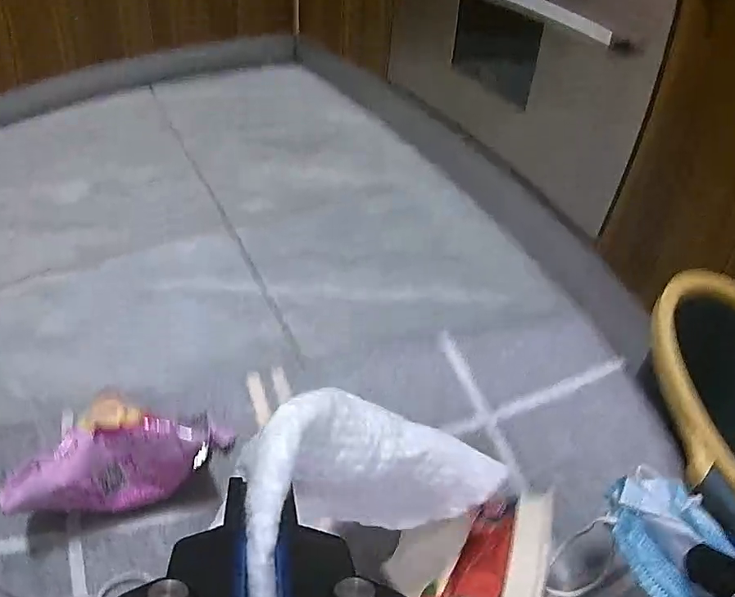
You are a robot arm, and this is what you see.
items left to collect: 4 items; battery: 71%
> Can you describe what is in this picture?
A black gripper holds a crumpled white sheet above a grey tiled floor, with a pink-purple wrapper, a blue face mask and a yellow-rimmed bin nearby, and wooden panels behind.
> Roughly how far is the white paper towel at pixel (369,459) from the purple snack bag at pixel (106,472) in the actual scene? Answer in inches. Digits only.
5.8
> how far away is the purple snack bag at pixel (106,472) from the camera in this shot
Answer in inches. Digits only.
8.1
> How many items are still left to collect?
There are 4 items left to collect.
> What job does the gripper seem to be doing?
It seems to be picking up litter from the floor.
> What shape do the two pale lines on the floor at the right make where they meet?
Cross
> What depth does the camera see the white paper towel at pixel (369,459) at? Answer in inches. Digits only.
5.4
